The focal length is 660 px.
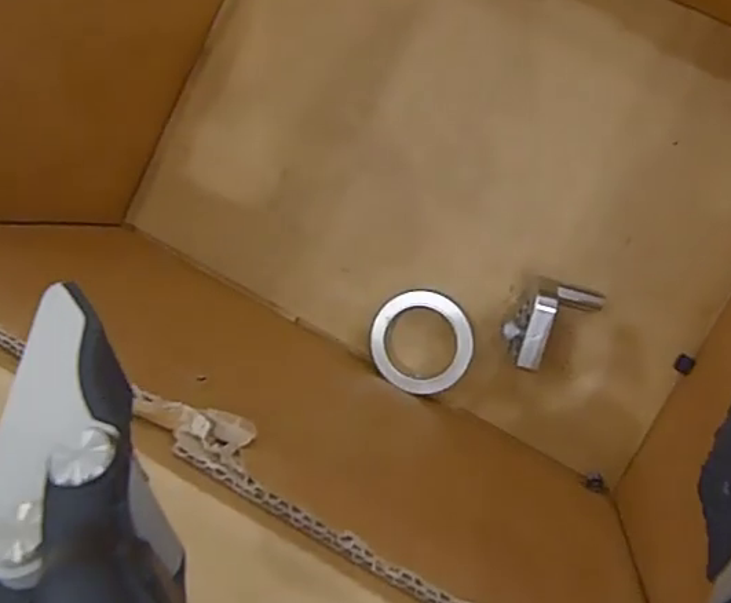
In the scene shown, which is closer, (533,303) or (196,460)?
(196,460)

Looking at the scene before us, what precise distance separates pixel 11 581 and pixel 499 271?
26.0 centimetres

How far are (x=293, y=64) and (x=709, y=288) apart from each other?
231 millimetres

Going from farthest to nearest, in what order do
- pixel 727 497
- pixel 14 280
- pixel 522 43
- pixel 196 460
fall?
1. pixel 522 43
2. pixel 14 280
3. pixel 196 460
4. pixel 727 497

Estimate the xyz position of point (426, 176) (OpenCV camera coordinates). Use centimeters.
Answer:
(2.7, -6.2, 31.9)

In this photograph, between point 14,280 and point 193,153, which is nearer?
point 14,280

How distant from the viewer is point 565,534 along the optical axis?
9.86 inches

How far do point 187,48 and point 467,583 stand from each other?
0.273 meters

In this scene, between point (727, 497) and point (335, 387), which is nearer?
point (727, 497)

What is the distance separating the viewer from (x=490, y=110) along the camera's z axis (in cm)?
30.6

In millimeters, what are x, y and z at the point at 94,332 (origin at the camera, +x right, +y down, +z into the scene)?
(-41, 4, 103)

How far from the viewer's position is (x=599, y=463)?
12.44 inches

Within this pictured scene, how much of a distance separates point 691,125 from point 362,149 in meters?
0.158

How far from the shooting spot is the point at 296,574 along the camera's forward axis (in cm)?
18.5

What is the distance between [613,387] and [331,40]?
21.9cm

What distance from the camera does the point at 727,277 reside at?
29.1cm

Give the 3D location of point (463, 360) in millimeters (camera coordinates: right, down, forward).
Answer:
(44, 27, 318)

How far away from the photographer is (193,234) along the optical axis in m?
0.352

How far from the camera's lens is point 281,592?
0.186 meters

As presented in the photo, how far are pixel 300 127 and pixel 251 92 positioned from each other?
3.1 centimetres

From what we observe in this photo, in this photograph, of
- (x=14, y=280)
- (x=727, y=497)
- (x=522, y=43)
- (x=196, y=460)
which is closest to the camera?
(x=727, y=497)

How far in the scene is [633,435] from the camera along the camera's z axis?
31.0 cm

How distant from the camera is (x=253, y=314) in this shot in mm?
325
